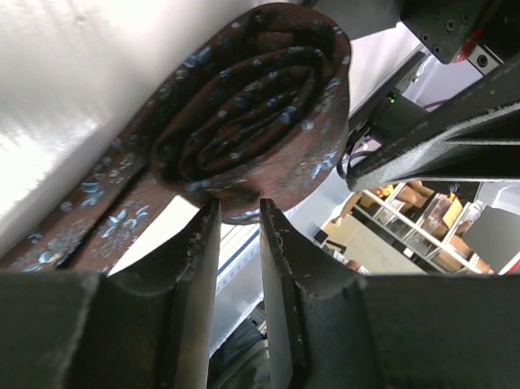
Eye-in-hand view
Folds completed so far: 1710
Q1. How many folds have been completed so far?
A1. 1710 folds

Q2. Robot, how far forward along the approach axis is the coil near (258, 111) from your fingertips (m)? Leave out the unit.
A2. 0.021

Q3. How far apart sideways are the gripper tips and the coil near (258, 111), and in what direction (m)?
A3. right: 0.009

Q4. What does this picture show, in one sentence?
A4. It shows a robot gripper's dark fingers close to a rolled strip of patterned dark fabric on a light, shiny surface.

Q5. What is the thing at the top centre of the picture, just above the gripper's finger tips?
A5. It is a rolled-up piece of dark brownish-red fabric with a pale blue pattern.

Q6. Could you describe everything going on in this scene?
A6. A wrist camera looks past two dark gripper fingers at a rolled-up piece of dark brownish-red fabric with a pale blue pattern, lying on a shiny light surface. Dark mechanical parts stick in from the upper right. Behind them, shelves holding assorted items can be seen in the background.

